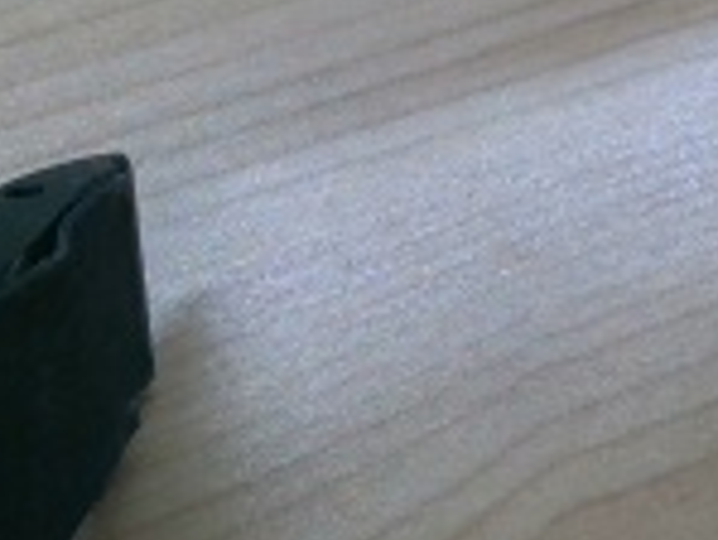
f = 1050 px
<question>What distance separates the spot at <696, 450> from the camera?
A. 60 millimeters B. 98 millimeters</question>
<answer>B</answer>
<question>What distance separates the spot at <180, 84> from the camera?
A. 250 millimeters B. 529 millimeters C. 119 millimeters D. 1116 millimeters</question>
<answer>C</answer>
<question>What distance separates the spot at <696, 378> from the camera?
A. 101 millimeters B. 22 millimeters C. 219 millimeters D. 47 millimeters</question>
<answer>A</answer>
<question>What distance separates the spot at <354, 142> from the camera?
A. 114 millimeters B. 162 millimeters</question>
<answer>A</answer>
